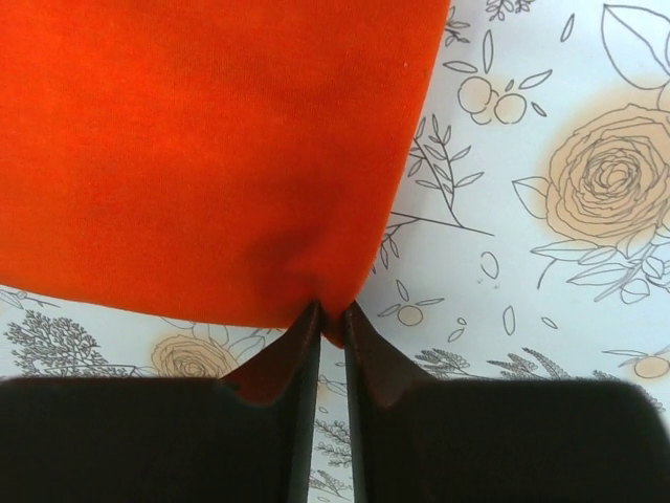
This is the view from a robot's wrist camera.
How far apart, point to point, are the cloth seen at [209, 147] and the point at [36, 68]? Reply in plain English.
It's about 5.2 centimetres.
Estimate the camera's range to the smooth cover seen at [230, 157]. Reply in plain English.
The camera is 12.6 centimetres from the smooth cover seen at [230, 157].
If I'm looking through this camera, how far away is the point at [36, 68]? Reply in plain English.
Its depth is about 11.6 centimetres.
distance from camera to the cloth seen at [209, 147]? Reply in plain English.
I'd say 12.4 centimetres.
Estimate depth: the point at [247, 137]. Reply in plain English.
It's about 12.2 centimetres away.
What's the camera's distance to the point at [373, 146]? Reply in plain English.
Approximately 12.0 centimetres.
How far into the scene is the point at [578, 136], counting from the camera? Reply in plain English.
Around 11.3 centimetres.
